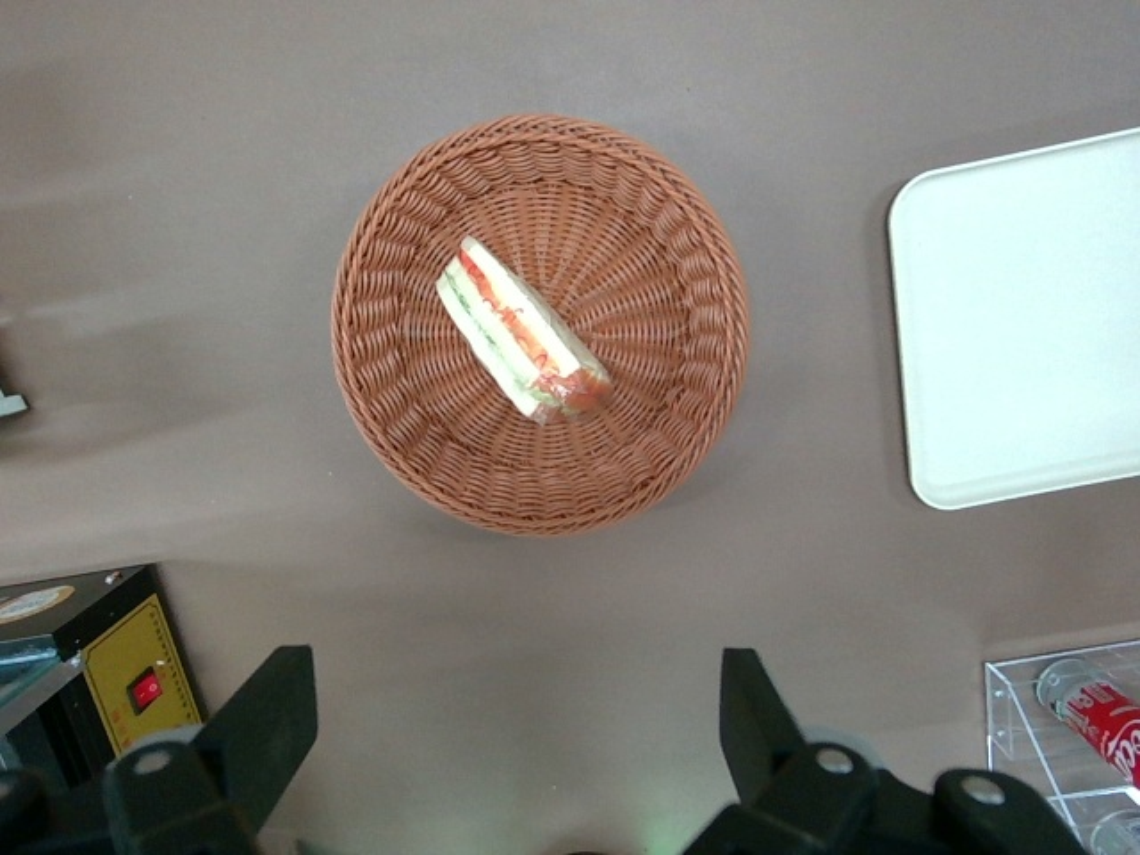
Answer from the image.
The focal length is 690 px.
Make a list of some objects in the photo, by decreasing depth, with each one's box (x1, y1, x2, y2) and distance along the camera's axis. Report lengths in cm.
clear plastic container: [985, 641, 1140, 846]; 61.9 cm
white plastic tray: [889, 128, 1140, 509]; 52.3 cm
brown wicker basket: [333, 116, 748, 534]; 50.8 cm
black and yellow machine: [0, 565, 203, 793]; 49.7 cm
wrapped sandwich: [436, 237, 613, 424]; 42.5 cm

